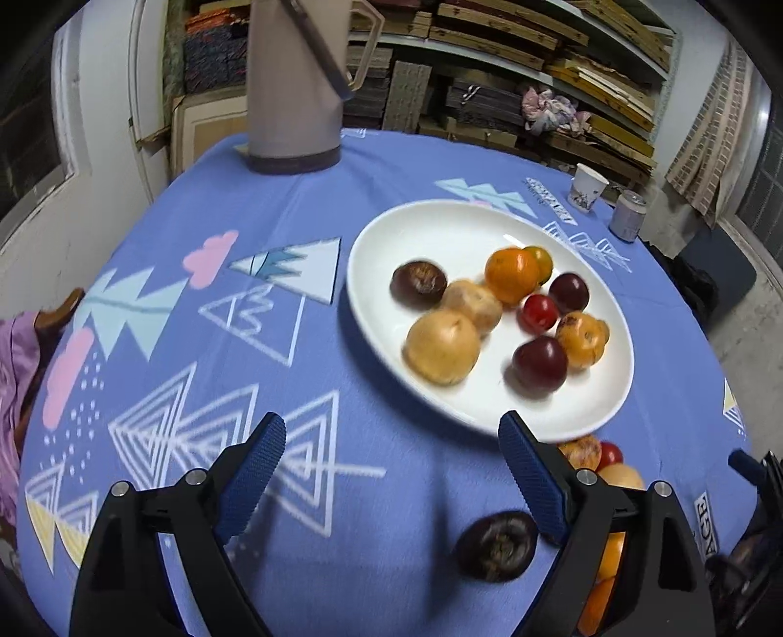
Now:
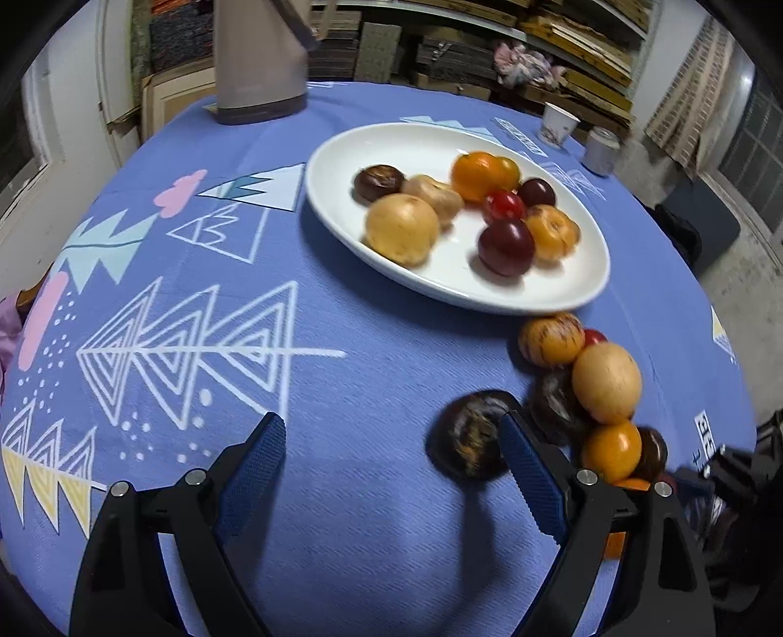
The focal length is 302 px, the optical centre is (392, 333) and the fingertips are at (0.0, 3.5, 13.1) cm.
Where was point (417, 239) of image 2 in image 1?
[459, 366]
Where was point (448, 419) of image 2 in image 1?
[473, 538]
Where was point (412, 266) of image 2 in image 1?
[452, 386]
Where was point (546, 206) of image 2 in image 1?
[580, 312]
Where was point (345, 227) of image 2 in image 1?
[386, 339]
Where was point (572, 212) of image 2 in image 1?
[603, 309]
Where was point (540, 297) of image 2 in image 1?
[567, 416]
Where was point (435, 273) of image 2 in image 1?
[472, 392]
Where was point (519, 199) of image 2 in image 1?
[553, 299]
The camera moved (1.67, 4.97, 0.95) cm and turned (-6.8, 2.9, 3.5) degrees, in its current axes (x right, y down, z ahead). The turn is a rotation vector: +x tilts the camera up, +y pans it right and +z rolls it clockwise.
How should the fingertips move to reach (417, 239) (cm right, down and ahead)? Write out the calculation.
Match in image 1: (459, 366)
Lens distortion: small
With the camera's turn undone = (459, 366) rotated by (6.8, -2.9, -3.5) degrees = (444, 326)
Parallax in y = 326 − 239 = 87 px
Pixels from centre = 326 − 333 = -7 px
Depth = (focal length × move down − pixels from centre × move ahead) ÷ parallax = (302 × 4.97 − (-7) × 0.95) ÷ 87 = (1500.94 − (-6.65)) ÷ 87 = 1507.59 ÷ 87 = 17.3 cm
Right of the camera ≈ 1.5 cm
Down from the camera ≈ -5.6 cm
Offset = (right, down, depth) − fingertips = (1.5, -5.6, 17.3) − (0.0, 3.5, 13.1) = (1.5, -9.1, 4.2) cm
Between the fingers? no
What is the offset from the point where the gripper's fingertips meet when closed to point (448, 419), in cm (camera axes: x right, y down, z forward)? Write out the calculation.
Match in image 1: (473, 538)
Lens distortion: too large to triangulate
Depth ≈ 12.9 cm
Right of the camera ≈ 2.5 cm
Down from the camera ≈ 3.8 cm
Offset = (right, down, depth) − fingertips = (2.5, 3.8, 12.9) − (0.0, 3.5, 13.1) = (2.5, 0.3, -0.2) cm
Between the fingers? maybe
